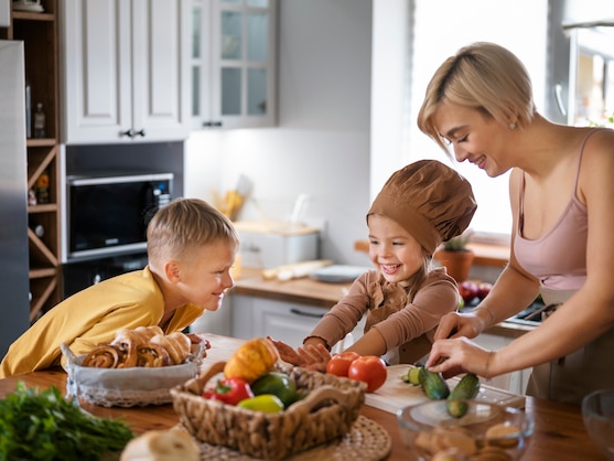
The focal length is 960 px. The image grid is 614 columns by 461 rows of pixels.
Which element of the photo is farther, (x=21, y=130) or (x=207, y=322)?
(x=207, y=322)

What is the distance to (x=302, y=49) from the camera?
185 inches

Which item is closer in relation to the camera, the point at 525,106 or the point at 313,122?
the point at 525,106

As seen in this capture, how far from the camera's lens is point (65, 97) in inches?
149

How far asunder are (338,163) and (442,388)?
9.27ft

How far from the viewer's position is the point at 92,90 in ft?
12.8

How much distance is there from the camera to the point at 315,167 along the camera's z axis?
15.5 feet

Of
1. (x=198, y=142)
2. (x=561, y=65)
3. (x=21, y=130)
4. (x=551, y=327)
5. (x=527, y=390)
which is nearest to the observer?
(x=551, y=327)

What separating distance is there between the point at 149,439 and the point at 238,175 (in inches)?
147

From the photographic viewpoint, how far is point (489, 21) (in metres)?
4.35

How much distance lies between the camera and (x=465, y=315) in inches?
84.4

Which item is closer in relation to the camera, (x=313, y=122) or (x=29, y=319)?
(x=29, y=319)

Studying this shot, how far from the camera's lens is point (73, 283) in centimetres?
394

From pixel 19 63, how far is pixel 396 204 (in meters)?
1.81

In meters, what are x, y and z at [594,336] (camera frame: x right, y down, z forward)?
(0.55, 0.20, 1.84)

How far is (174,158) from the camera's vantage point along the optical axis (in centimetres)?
445

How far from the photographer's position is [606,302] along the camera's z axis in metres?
1.79

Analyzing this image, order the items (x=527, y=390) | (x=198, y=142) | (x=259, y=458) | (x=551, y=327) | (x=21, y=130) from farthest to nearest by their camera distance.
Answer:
(x=198, y=142)
(x=21, y=130)
(x=527, y=390)
(x=551, y=327)
(x=259, y=458)

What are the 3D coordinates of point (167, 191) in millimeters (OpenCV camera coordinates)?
(-629, -176, 4335)

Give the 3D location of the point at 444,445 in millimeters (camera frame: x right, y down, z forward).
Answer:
(205, 319, 1433)

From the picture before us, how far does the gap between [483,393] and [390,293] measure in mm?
512

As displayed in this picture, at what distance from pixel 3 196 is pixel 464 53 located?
211 cm

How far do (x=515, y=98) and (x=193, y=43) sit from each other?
2752 millimetres
